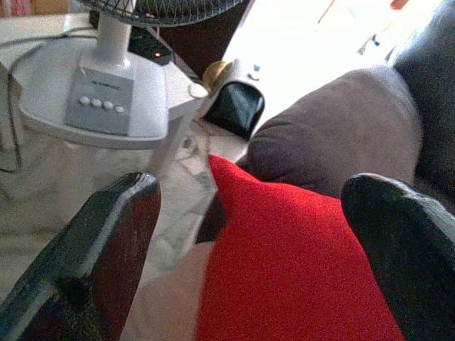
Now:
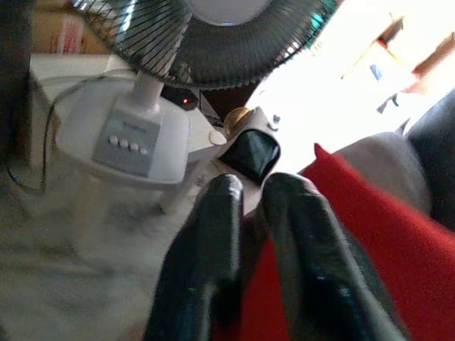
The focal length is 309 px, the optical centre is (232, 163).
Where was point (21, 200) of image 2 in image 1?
[1, 185]
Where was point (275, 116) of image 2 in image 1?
[254, 65]
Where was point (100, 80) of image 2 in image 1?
[59, 40]
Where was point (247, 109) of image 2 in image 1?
[225, 62]
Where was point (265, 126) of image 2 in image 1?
[245, 76]
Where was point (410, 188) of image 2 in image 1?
[402, 114]
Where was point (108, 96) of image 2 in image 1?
[71, 55]
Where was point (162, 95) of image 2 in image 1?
[130, 49]
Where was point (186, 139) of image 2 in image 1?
[164, 94]
